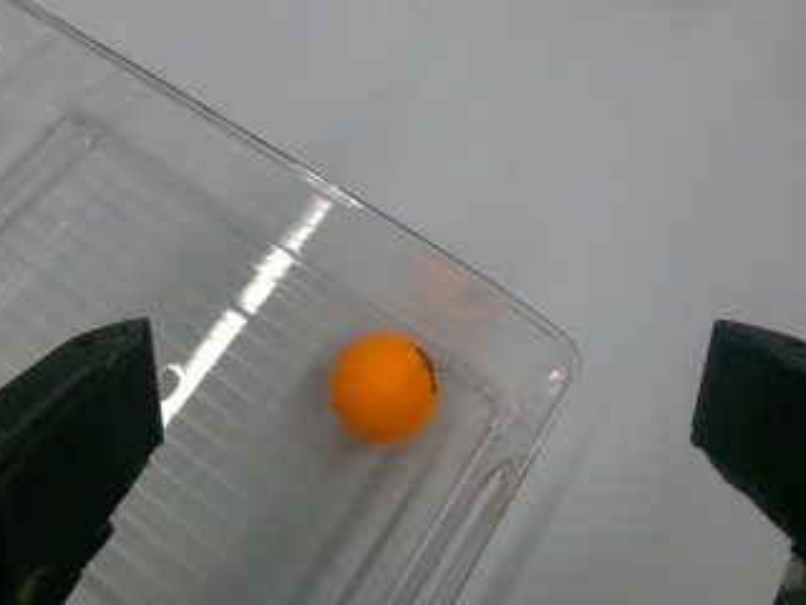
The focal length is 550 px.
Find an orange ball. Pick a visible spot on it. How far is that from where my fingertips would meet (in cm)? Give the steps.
Where the fingertips would meet: pixel (424, 339), depth ≈ 11.4 cm
Orange ball: pixel (384, 381), depth ≈ 18.9 cm
Forward = object depth - fingertip depth = 18.9 - 11.4 = 7.5 cm
Right of the fingertips ≈ -0.8 cm
Down from the fingertips ≈ 2.0 cm
Distance = sqrt(forward^2 + right^2 + down^2) = sqrt(7.5^2 + (-0.8)^2 + 2.0^2) = 7.8 cm
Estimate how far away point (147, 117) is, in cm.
27.4
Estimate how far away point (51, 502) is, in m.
0.061
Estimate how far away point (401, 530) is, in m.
0.216
